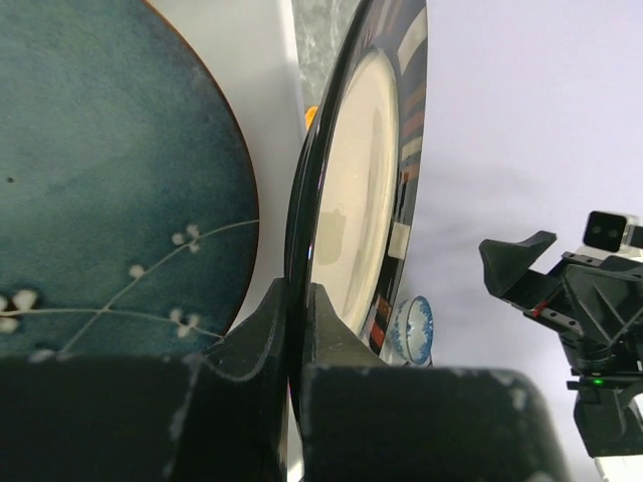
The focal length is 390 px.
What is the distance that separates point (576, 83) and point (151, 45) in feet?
2.122

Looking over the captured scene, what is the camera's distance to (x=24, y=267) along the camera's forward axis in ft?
0.518

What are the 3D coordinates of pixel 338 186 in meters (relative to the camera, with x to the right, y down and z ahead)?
(0.009, -0.029, 0.196)

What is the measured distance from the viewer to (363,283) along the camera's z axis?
25.6 cm

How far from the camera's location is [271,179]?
26.3cm

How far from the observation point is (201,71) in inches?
8.92

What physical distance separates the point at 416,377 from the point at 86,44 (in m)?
0.215

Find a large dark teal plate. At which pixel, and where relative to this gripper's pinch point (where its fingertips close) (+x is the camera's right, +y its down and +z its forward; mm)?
[111, 171], offset (-96, -53, 41)

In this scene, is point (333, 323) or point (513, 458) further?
point (333, 323)

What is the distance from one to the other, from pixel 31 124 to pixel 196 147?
0.082 meters

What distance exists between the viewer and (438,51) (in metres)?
0.702

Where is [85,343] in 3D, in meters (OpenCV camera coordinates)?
(-0.103, 0.044, 0.172)

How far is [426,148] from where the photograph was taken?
75.1cm

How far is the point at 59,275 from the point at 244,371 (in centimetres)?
14.1

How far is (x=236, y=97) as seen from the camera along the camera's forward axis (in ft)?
0.874

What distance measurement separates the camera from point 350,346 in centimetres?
8.5

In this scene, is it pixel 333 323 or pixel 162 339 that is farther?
pixel 162 339

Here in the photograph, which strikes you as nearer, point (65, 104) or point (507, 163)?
point (65, 104)
